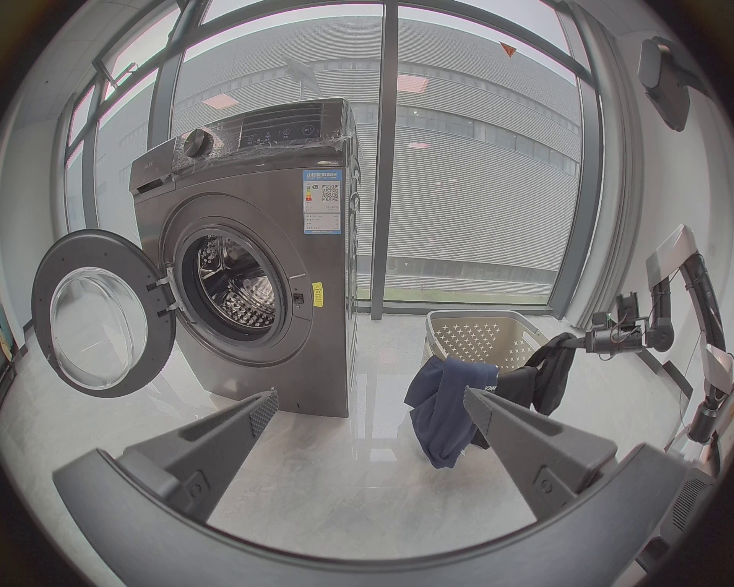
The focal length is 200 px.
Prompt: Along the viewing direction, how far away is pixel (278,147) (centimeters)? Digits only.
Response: 26.3

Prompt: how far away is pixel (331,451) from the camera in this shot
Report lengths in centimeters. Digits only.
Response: 50.9

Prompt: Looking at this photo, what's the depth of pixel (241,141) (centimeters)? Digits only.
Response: 25.8

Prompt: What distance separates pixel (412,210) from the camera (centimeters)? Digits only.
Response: 105.8

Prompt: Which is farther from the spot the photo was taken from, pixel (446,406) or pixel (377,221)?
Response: pixel (377,221)

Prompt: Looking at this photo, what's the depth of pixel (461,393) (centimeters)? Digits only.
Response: 37.7

